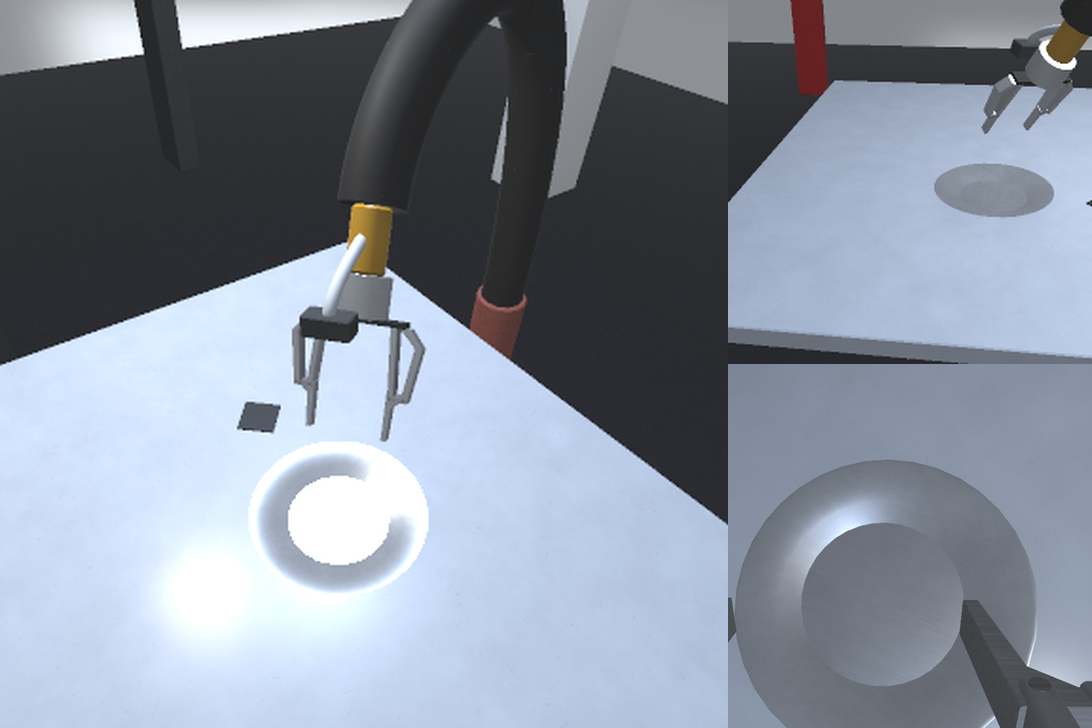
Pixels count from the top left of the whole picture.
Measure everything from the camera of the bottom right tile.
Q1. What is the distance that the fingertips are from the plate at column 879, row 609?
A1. approx 14.1cm

